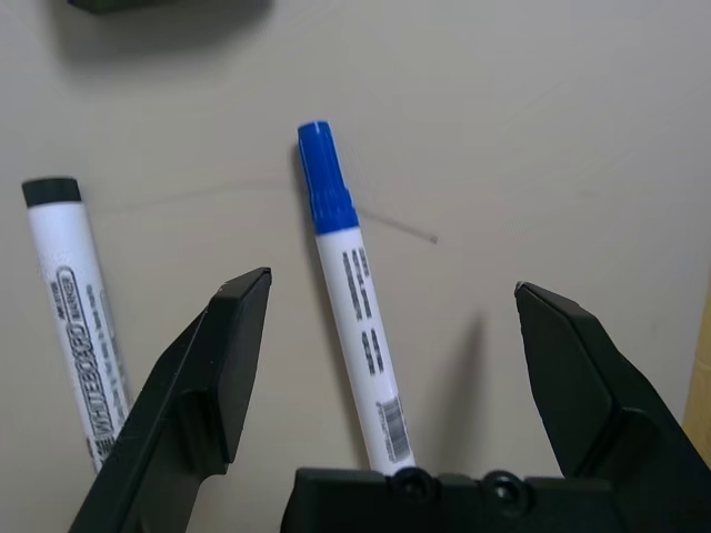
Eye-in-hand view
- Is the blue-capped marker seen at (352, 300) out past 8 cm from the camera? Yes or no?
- Yes.
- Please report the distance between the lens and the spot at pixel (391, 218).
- That's 14.5 cm.
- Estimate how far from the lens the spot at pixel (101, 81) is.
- Approximately 13.3 cm.
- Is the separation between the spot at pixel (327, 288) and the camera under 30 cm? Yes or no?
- Yes.
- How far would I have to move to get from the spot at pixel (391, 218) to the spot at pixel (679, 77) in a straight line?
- My estimate is 11.4 cm.
